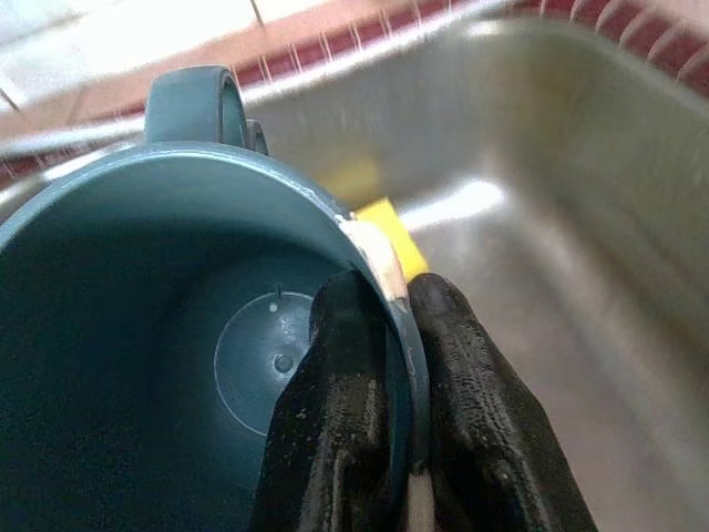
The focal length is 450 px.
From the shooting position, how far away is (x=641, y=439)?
0.773ft

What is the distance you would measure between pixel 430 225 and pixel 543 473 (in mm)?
300

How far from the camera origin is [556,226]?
306 mm

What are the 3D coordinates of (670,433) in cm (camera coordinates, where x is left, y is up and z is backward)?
(-16.5, -8.9, -23.1)

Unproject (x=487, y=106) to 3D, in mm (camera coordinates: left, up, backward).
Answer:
(-85, 102, -286)

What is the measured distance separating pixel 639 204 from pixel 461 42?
133 millimetres

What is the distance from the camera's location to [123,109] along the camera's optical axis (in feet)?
0.905

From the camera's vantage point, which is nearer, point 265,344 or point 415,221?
point 265,344

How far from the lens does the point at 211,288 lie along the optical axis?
137 mm

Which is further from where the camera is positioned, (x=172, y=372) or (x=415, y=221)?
(x=415, y=221)

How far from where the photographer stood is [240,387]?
0.138 metres

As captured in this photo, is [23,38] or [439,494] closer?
[439,494]

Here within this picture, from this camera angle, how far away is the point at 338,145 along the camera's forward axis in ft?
0.974

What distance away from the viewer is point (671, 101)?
192 millimetres

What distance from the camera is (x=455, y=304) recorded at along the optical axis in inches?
3.07

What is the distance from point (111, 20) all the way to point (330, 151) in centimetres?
17.0

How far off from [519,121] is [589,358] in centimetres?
15.4

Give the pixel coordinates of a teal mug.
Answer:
(199, 331)
